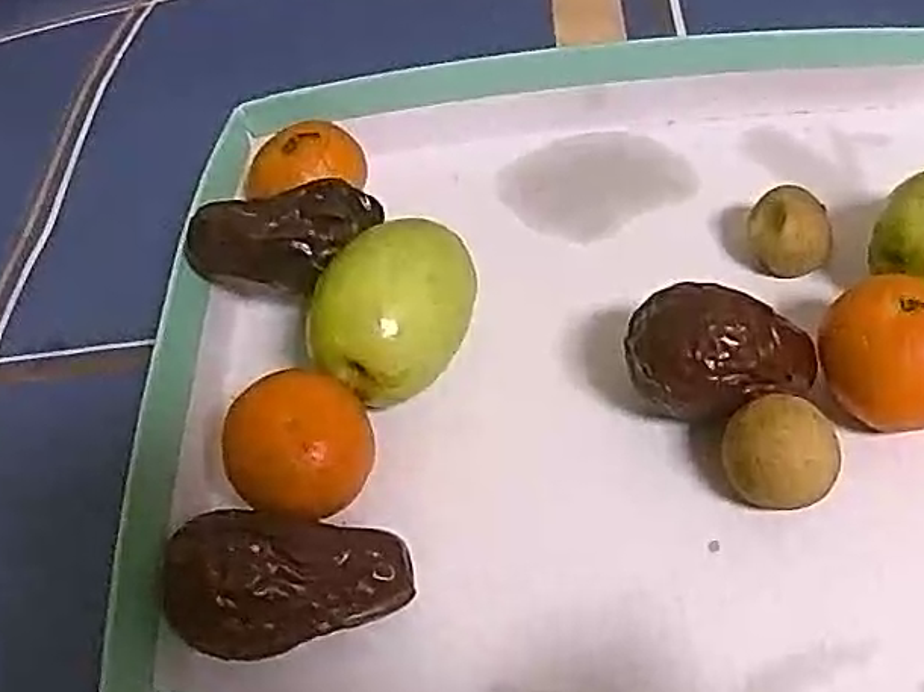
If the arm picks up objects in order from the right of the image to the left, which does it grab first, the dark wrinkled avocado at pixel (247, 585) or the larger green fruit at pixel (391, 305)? the larger green fruit
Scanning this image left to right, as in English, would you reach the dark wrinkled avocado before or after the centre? before
